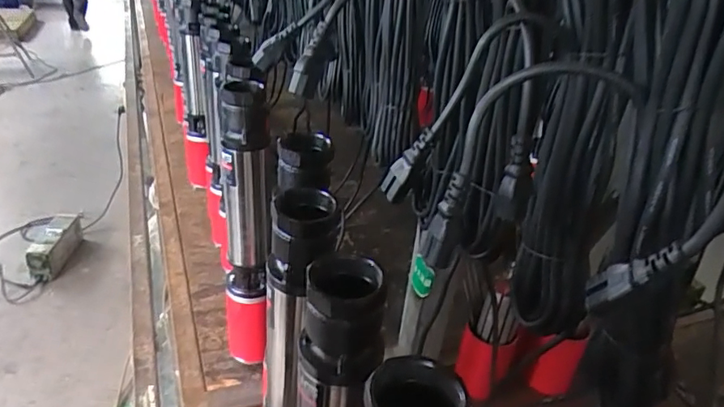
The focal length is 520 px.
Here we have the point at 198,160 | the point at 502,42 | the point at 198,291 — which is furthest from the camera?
the point at 198,160

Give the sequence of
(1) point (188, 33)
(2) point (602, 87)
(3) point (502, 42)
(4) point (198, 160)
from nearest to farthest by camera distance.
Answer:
(2) point (602, 87) < (3) point (502, 42) < (1) point (188, 33) < (4) point (198, 160)

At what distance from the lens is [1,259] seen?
2.159 metres

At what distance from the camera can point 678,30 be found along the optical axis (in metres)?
0.273

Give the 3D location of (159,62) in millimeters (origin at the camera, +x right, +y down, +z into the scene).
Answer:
(-802, -555, 2066)

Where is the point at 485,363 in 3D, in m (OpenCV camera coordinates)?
(0.180, 0.233, 0.762)

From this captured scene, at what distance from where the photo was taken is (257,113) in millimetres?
654

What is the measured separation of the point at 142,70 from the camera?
6.849 ft

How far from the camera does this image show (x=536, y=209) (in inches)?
17.24

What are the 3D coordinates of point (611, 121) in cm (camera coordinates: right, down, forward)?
(17.9, -5.9, 37.5)

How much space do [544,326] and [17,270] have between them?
215.3 cm

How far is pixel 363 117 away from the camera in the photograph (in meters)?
0.870

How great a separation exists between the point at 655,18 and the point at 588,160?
12.6cm

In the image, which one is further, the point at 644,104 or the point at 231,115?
the point at 231,115

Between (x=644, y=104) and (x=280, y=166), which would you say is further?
(x=280, y=166)

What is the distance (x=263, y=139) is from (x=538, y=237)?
1.193 ft

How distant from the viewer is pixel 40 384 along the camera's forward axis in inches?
65.51

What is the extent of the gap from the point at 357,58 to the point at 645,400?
0.609 m

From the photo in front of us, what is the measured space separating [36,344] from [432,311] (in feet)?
5.486

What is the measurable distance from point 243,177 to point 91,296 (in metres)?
1.612

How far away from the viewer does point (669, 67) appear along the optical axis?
0.923 feet

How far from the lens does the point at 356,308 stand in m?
0.340

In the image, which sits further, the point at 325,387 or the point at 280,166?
the point at 280,166
